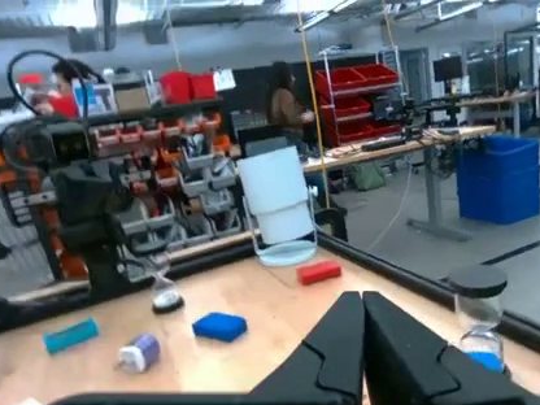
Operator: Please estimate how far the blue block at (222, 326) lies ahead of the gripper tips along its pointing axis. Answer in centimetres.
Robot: That'd be 34.2 cm.
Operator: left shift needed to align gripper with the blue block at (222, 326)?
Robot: yes
